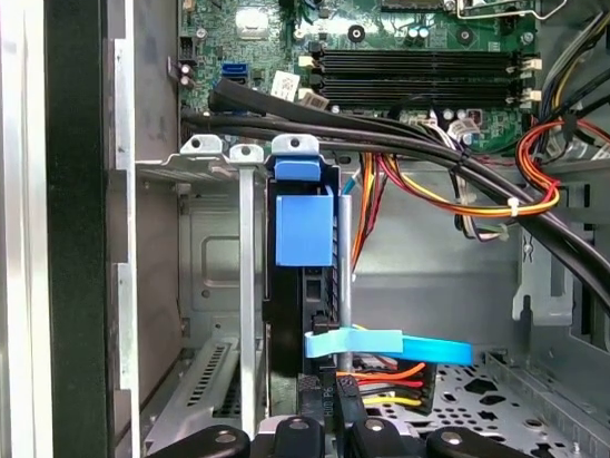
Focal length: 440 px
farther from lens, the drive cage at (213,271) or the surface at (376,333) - the drive cage at (213,271)
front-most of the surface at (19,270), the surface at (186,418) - the surface at (19,270)
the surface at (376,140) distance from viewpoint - 23.4 centimetres
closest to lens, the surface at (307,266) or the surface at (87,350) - the surface at (87,350)
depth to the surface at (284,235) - 16.1 centimetres
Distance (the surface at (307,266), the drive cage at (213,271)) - 16.4 centimetres
